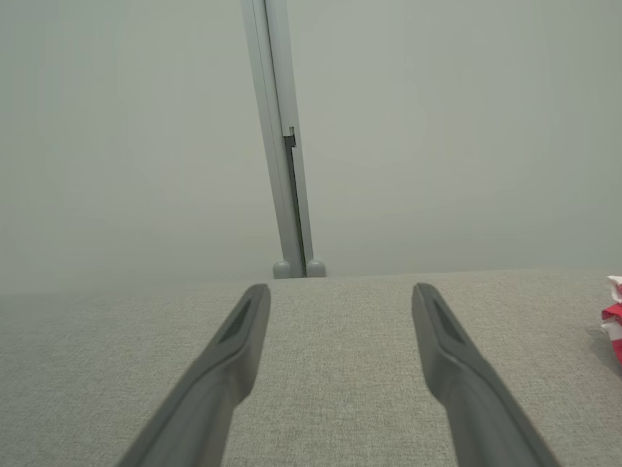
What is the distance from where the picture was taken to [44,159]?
71.3 cm

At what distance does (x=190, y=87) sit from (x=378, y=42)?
322 mm

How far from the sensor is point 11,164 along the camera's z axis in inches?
28.54

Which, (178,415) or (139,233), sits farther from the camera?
(139,233)

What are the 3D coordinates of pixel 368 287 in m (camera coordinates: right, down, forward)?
(0.061, 0.058, 0.371)

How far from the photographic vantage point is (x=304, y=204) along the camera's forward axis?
69.1 cm

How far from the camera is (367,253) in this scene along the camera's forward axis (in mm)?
712

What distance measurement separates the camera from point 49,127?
0.688 m

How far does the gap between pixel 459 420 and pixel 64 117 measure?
32.01 inches

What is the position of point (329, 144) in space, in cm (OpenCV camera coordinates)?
(3.4, -15.7, 64.0)

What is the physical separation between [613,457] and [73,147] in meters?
0.851

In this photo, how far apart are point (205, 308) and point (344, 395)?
0.609 ft

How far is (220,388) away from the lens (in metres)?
0.070

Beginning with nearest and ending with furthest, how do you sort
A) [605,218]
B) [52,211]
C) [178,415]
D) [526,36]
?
[178,415] < [526,36] < [605,218] < [52,211]

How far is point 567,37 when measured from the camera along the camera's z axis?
20.84 inches

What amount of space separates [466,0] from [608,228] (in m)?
0.481

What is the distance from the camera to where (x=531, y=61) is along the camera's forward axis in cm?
54.8

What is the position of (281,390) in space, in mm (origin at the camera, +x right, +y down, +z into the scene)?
(-20, 105, 231)

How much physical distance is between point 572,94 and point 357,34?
360mm

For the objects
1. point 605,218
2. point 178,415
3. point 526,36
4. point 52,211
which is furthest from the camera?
point 52,211

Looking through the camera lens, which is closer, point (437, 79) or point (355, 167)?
point (437, 79)

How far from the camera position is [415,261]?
2.309 ft
